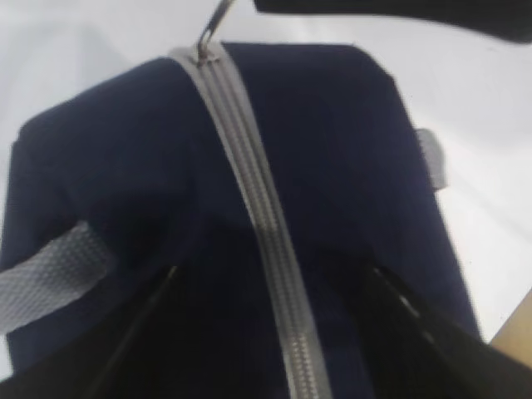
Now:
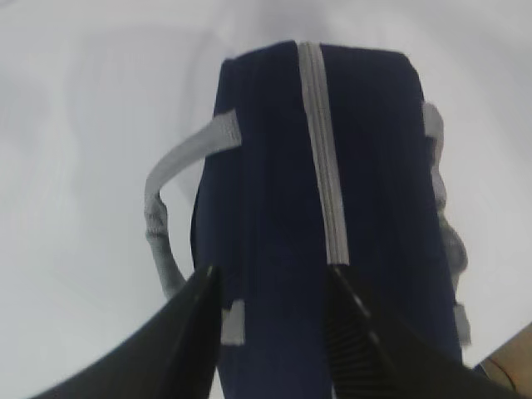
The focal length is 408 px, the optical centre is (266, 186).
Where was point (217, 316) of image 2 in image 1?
on the gripper
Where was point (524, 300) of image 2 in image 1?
[499, 294]
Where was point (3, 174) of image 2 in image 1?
out of view
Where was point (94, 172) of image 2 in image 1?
out of view
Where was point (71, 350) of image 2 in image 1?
out of view
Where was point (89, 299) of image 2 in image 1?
out of view
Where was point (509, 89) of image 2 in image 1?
[448, 40]
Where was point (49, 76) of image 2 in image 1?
out of view
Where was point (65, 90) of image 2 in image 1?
out of view
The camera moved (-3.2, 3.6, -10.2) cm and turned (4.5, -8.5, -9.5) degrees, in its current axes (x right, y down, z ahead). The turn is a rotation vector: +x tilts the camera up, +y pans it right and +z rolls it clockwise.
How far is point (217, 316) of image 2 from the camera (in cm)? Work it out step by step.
Same point in image 1: it moves with the camera, so can't triangulate
Depth by eye ≈ 10.8 cm
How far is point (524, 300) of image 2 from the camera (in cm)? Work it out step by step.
Same point in image 1: (499, 294)
Lens distortion: small
Without the rotation = (499, 294) rotated by (-4.5, 8.5, 9.5) degrees = (568, 390)
Disparity in y = 390 − 300 = 90 px
Pixels from centre = 390 − 186 = 204 px
Depth = (focal length × move down − pixels from centre × move ahead) / disparity = (408 × 3.6 − 204 × (-10.2)) / 90 = (1468.8 − (-2080.8)) / 90 = 3549.6 / 90 = 39.4 cm
